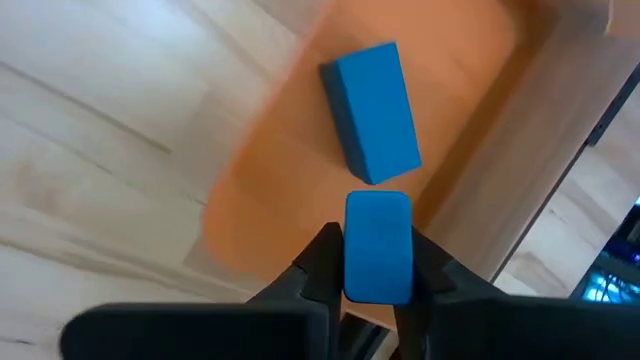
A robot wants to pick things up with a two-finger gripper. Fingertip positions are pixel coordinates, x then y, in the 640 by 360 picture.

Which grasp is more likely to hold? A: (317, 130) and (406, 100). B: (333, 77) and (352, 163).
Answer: A

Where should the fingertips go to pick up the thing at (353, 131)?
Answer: [[314, 127], [405, 91]]

